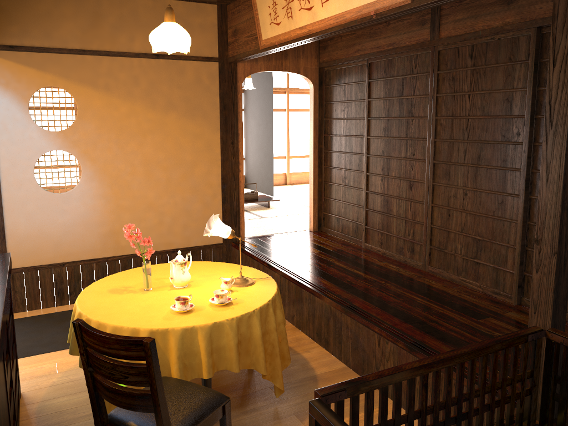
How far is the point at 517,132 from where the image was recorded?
11.8ft

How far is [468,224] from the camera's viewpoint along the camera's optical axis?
405cm

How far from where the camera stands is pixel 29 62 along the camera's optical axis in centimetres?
449

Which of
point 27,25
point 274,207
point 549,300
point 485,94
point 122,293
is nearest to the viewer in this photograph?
point 549,300

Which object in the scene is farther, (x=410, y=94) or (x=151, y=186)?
(x=151, y=186)

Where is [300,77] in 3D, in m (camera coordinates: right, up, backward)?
(0.51, 3.76, -15.29)

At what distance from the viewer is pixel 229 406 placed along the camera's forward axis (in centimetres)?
249

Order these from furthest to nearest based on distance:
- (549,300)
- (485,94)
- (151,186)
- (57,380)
1. (151,186)
2. (485,94)
3. (57,380)
4. (549,300)

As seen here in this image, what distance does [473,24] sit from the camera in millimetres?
3837

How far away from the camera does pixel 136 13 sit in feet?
15.9

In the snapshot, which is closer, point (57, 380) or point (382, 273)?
point (57, 380)

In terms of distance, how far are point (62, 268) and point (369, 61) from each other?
3707 mm

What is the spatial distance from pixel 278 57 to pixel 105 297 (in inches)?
138

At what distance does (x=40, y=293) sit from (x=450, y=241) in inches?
153

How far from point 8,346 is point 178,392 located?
0.98 metres

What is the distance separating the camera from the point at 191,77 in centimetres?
519

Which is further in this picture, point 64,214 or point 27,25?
point 64,214

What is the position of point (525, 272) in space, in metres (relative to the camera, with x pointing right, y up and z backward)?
(1.79, -0.55, -3.66)

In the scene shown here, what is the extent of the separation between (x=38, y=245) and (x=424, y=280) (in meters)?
3.62

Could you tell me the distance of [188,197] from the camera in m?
5.36

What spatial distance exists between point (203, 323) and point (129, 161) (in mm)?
2750

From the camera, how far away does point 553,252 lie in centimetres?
213

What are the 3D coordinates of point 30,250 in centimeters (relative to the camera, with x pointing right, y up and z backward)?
(-243, -50, -471)
